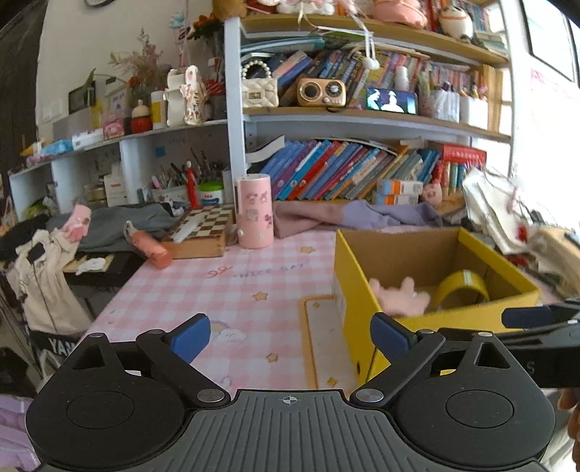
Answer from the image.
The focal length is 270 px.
<question>How far does the box @ x=362, y=290 lie from the point of view of this shot in centimetres? Leave out the unit.</question>
<answer>28.2</answer>
<question>Find the distance between the roll @ x=462, y=290 and the camera. In centimetres, please. Leave out the unit.</question>
<answer>33.6</answer>
<question>What distance separates the spot at x=284, y=372 from the camera in centimetres? Leave out the unit.</question>
<answer>31.2</answer>
<question>What depth would a depth sensor at the camera report for the spot at x=376, y=248 in centimetres? Leave out the unit.</question>
<answer>42.8</answer>
<question>Find the distance between the glove @ x=402, y=296 and the camera. In centimetres, please. Leave out the unit.</question>
<answer>37.7</answer>
